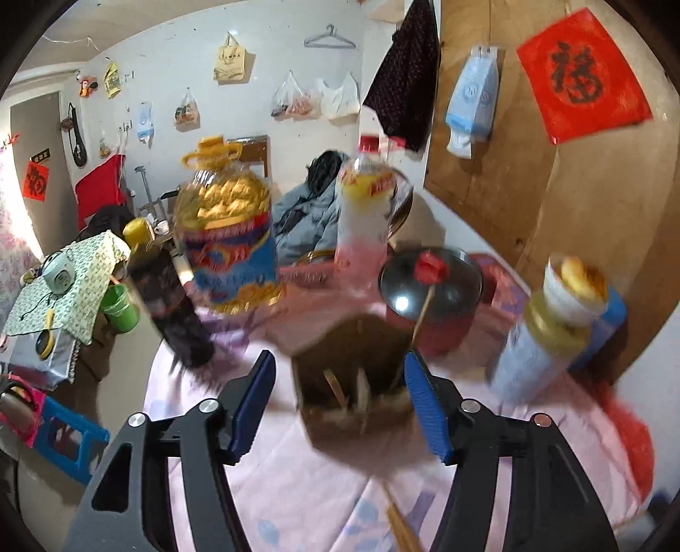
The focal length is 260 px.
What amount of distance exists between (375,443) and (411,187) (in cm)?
82.6

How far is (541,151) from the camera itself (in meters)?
0.456

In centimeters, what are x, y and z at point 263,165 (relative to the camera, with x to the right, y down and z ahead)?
(-70.2, -110.8, 209.0)

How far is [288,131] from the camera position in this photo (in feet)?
6.363

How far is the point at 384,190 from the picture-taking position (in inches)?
15.06

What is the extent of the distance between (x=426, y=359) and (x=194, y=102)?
244.4 cm

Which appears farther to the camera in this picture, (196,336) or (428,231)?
(428,231)

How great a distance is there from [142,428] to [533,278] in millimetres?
801

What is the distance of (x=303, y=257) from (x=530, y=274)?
2.484 feet

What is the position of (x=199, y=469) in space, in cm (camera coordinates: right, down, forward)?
(-3.8, 4.8, 4.9)

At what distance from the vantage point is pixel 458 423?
0.235ft

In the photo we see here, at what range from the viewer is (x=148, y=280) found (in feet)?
0.896

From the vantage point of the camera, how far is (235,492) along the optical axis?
0.825ft

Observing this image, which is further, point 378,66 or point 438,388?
point 378,66

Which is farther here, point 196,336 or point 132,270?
point 196,336

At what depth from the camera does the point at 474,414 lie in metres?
0.072

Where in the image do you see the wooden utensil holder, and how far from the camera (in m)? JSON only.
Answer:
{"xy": [353, 374], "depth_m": 0.285}

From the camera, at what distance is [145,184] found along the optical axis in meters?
1.830
